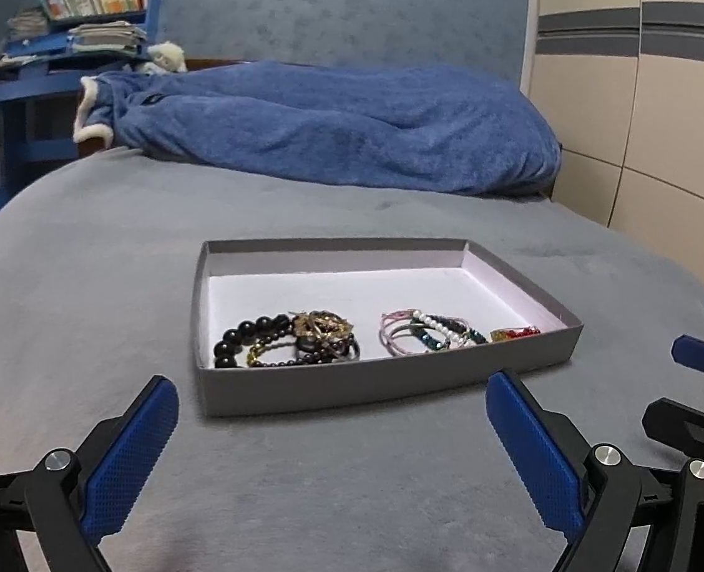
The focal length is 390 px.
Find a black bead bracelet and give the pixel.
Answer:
(245, 336)

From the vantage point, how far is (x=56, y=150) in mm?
1238

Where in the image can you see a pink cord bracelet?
(396,336)

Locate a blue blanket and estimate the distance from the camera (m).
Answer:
(334,125), 0.939 m

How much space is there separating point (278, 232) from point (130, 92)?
31.34 inches

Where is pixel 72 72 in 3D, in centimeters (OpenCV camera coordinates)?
(-97.6, -74.4, 92.2)

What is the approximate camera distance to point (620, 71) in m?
1.165

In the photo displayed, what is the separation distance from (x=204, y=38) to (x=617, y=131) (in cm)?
186.0

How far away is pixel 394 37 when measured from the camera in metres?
1.574

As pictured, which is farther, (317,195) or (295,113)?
(295,113)

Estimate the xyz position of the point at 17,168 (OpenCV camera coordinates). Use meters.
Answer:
(-1.484, -0.508, 1.166)

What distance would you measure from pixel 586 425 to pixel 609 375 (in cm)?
8.7

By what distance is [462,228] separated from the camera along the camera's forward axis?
2.106 ft

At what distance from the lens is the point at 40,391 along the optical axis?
6.74 inches

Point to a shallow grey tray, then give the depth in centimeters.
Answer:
[384,388], 22.3 centimeters

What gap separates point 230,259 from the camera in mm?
350

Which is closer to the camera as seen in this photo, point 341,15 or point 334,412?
point 334,412

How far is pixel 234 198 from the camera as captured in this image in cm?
61.7

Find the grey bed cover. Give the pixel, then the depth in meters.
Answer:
(39, 332), 0.217 meters

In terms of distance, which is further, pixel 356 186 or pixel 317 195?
pixel 356 186

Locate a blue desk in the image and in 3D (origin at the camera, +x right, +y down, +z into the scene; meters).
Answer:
(39,95), at (-1.137, -0.687, 0.924)

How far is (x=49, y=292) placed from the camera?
26.4 cm

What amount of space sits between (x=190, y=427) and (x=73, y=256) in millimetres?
276
